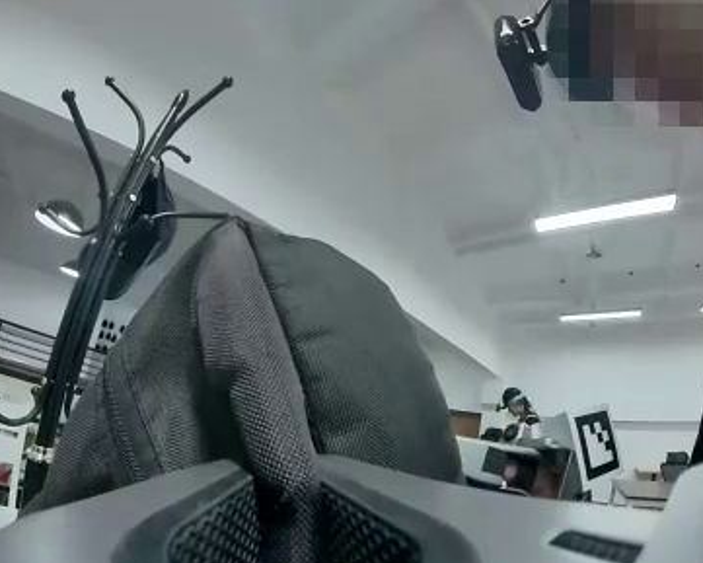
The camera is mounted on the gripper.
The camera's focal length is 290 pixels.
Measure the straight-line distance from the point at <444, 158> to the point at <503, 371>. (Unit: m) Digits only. 3.45
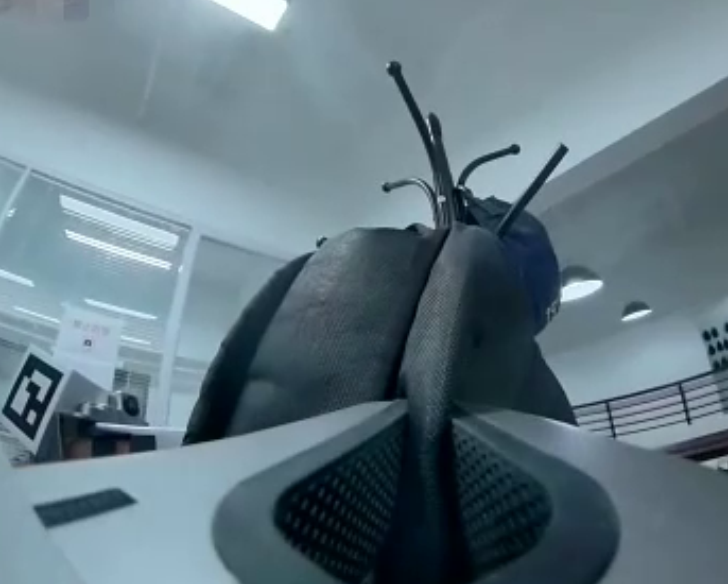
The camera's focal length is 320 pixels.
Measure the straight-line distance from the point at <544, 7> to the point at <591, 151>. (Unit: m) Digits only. 1.17
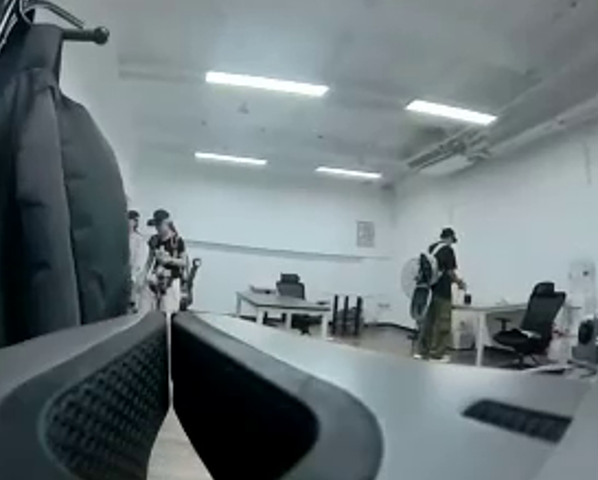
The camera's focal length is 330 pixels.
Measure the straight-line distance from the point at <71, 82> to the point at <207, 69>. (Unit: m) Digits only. 1.79
